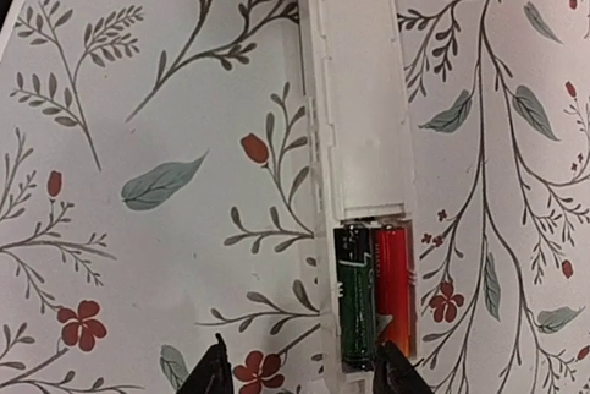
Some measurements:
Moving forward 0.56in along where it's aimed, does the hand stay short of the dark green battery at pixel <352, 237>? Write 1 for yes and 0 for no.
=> 1
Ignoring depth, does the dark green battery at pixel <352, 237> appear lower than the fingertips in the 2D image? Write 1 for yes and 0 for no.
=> 0.
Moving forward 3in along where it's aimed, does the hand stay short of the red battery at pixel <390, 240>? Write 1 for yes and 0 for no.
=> 0
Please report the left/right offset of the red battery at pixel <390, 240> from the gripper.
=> Roughly 1.0in to the right for the red battery at pixel <390, 240>.
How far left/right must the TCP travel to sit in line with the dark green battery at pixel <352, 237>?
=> Close to 0.6in to the right.
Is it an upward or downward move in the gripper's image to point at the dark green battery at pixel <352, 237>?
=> Needs to go up.
